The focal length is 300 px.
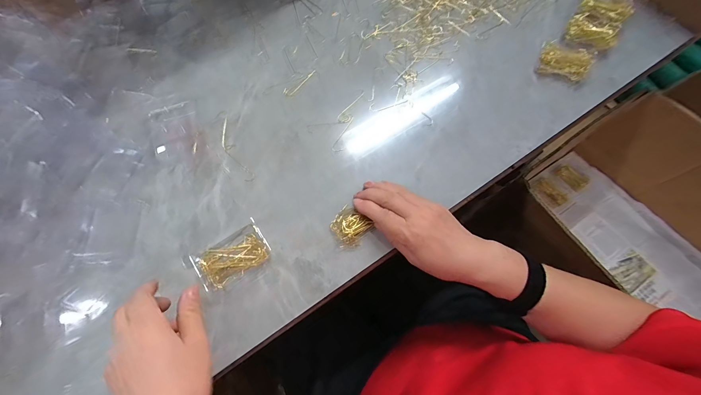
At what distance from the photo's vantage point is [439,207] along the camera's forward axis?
1.098 ft

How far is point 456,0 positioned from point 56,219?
65.6cm

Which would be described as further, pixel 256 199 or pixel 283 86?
pixel 283 86

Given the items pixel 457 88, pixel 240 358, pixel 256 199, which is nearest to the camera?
pixel 240 358

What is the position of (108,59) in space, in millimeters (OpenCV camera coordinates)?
(-354, -201, 434)

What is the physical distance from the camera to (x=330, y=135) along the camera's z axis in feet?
1.32

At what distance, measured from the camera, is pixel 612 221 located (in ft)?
2.23

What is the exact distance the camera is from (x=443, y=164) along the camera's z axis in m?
0.39

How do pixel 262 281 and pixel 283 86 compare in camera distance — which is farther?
pixel 283 86

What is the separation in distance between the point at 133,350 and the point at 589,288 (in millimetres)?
439

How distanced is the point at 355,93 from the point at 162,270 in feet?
1.10

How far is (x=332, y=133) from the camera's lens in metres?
0.40

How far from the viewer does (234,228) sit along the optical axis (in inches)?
13.90

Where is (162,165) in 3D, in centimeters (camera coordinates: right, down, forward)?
(-24.4, -4.1, 38.6)

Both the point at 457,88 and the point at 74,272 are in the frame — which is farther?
the point at 457,88

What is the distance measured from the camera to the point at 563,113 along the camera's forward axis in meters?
0.42

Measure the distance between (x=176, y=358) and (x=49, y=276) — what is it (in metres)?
0.23

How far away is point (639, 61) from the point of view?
19.10 inches

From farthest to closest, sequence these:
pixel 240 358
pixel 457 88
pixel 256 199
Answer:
pixel 457 88
pixel 256 199
pixel 240 358

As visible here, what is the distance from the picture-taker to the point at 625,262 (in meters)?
0.65

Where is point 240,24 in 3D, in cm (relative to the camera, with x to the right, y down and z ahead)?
(-17.8, -28.1, 48.2)

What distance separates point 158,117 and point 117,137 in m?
0.07

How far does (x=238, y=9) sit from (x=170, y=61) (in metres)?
0.14
